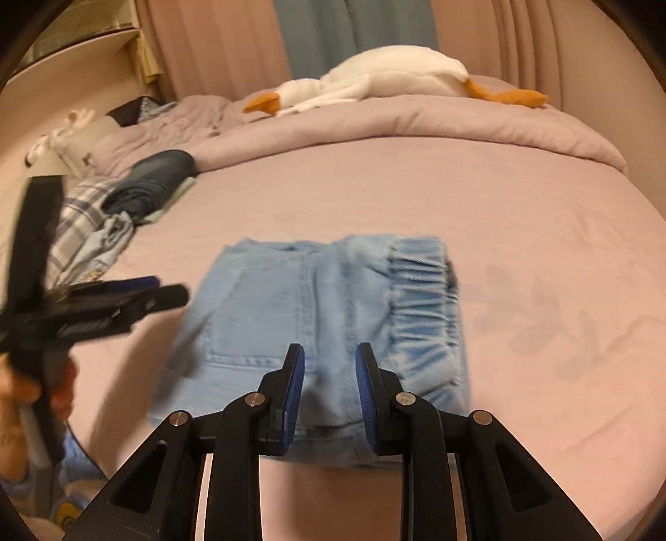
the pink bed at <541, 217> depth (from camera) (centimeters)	22
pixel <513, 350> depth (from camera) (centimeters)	14
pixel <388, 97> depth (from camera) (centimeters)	49
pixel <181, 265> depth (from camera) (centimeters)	29
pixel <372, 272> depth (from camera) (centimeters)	14
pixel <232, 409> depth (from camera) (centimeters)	7
